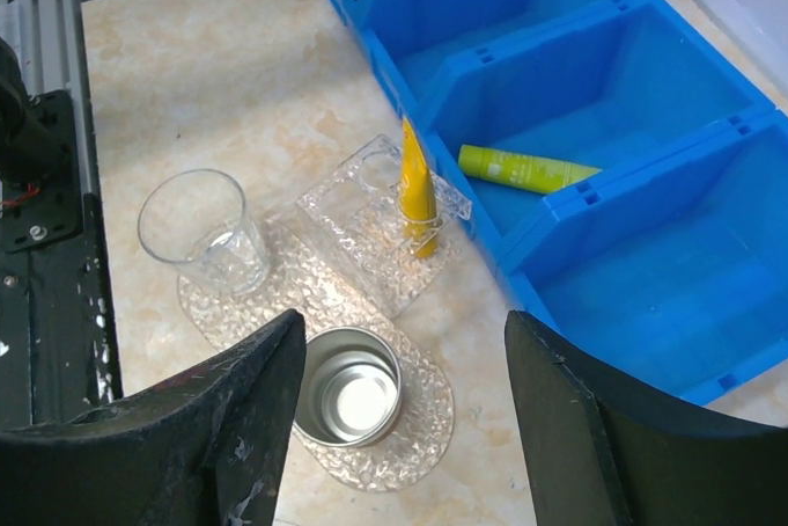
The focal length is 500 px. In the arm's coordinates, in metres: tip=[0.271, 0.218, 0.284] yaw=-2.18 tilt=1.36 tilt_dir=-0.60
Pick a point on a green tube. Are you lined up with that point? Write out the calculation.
Green tube: at (542, 175)
Going straight down, the gripper lands at: (418, 442)
Error right in the picture ≈ 0.114 m
Error up in the picture ≈ 0.228 m
Picture right, in the arm's axes = (cos(yaw), sin(yaw)) = (cos(-2.18), sin(-2.18)) = (-0.572, -0.820)
Picture up, in the arm's axes = (-sin(yaw), cos(yaw)) = (0.820, -0.572)
Move = error right × picture right + error up × picture up = 0.114 × (-0.572, -0.820) + 0.228 × (0.820, -0.572) = (0.122, -0.224) m
Goal = tip + move = (0.271, 0.218) + (0.122, -0.224) = (0.393, -0.006) m
Distance to move = √(0.122² + (-0.224)²) = 0.255 m
Lined up (within 0.02 m)? 0.255 ≥ 0.02, so no
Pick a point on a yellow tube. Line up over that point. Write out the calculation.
Yellow tube: at (419, 206)
Going straight down, the gripper lands at: (418, 442)
Error right in the picture ≈ 0.002 m
Error up in the picture ≈ 0.151 m
Picture right, in the arm's axes = (cos(yaw), sin(yaw)) = (cos(-2.18), sin(-2.18)) = (-0.572, -0.820)
Picture up, in the arm's axes = (-sin(yaw), cos(yaw)) = (0.820, -0.572)
Move = error right × picture right + error up × picture up = 0.002 × (-0.572, -0.820) + 0.151 × (0.820, -0.572) = (0.123, -0.088) m
Goal = tip + move = (0.271, 0.218) + (0.123, -0.088) = (0.394, 0.130) m
Distance to move = √(0.123² + (-0.088)²) = 0.151 m
Lined up to begin with (within 0.02 m)? 0.151 ≥ 0.02, so no
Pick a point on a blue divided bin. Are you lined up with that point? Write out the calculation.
Blue divided bin: at (729, 253)
Going straight down, the gripper lands at: (418, 442)
Error right in the picture ≈ 0.277 m
Error up in the picture ≈ 0.155 m
Picture right, in the arm's axes = (cos(yaw), sin(yaw)) = (cos(-2.18), sin(-2.18)) = (-0.572, -0.820)
Picture up, in the arm's axes = (-sin(yaw), cos(yaw)) = (0.820, -0.572)
Move = error right × picture right + error up × picture up = 0.277 × (-0.572, -0.820) + 0.155 × (0.820, -0.572) = (-0.031, -0.316) m
Goal = tip + move = (0.271, 0.218) + (-0.031, -0.316) = (0.240, -0.098) m
Distance to move = √((-0.031)² + (-0.316)²) = 0.318 m
Lined up (within 0.02 m)? 0.318 ≥ 0.02, so no
